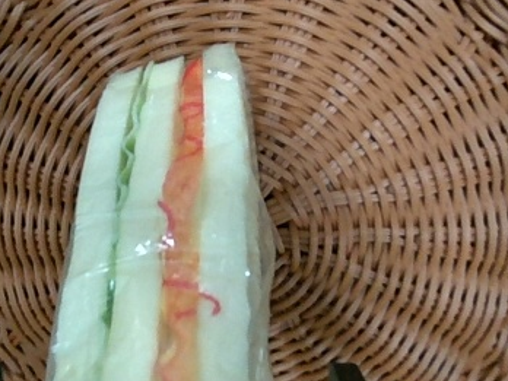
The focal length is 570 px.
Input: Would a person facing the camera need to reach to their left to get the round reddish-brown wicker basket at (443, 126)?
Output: Yes.
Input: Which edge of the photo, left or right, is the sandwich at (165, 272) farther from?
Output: Right.
